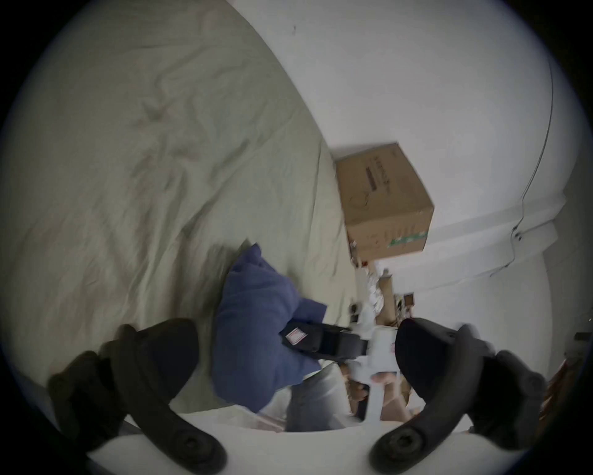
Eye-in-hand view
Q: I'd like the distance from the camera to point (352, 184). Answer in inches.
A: 40.7 inches.
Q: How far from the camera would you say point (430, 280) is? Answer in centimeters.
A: 253.7 centimeters.
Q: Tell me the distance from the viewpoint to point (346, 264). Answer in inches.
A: 28.3 inches.
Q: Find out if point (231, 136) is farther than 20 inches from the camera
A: No.
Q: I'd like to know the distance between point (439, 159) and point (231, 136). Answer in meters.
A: 1.604 meters.
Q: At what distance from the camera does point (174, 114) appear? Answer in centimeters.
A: 13.0 centimeters.
